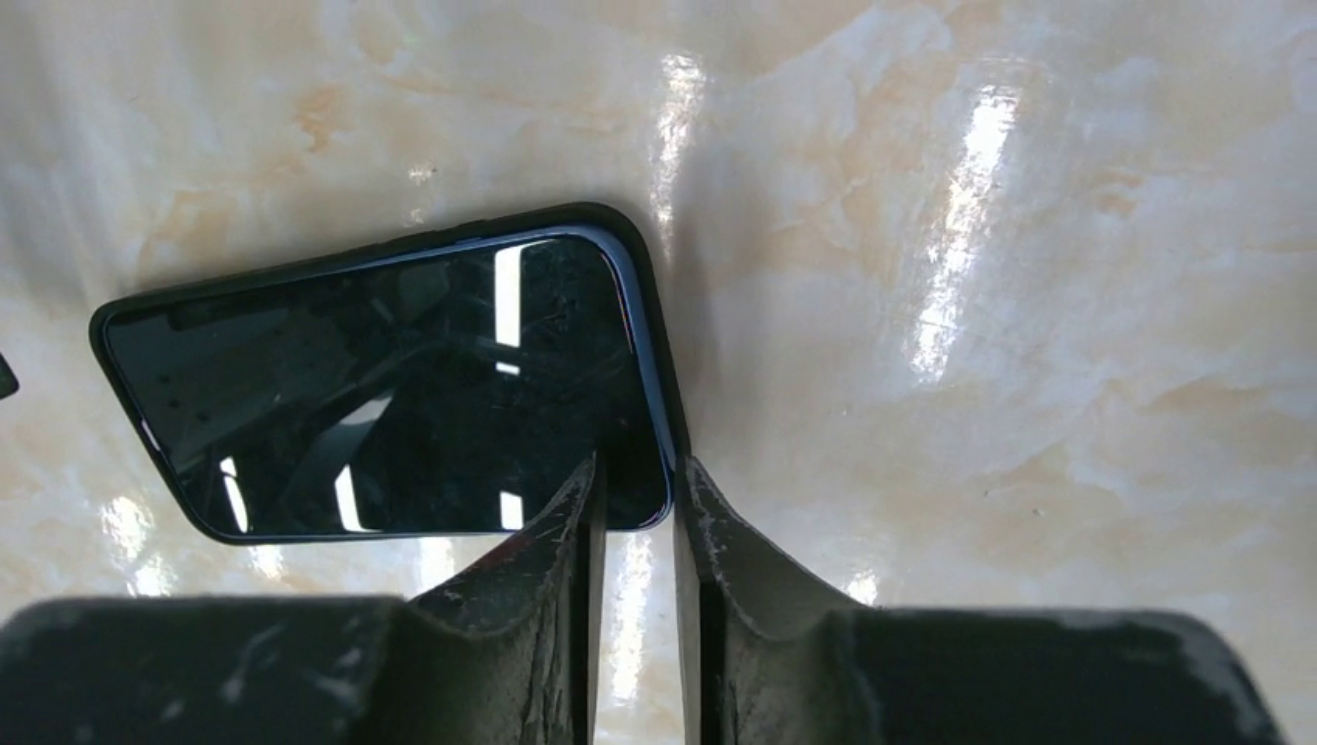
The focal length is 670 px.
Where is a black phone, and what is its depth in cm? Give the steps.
Pixel: (371, 391)
Endpoints: (362, 247), (416, 534)
Size in pixels = √((416 − 362)² + (534 − 247)²) = 292 px
Physical size ≈ 7.7 cm
Distance from the camera = focal length × physical size / size in pixels = 670 × 7.7 / 292 = 17.7 cm
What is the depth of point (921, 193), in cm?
13.4
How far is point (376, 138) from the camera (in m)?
0.149
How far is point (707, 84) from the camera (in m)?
0.133
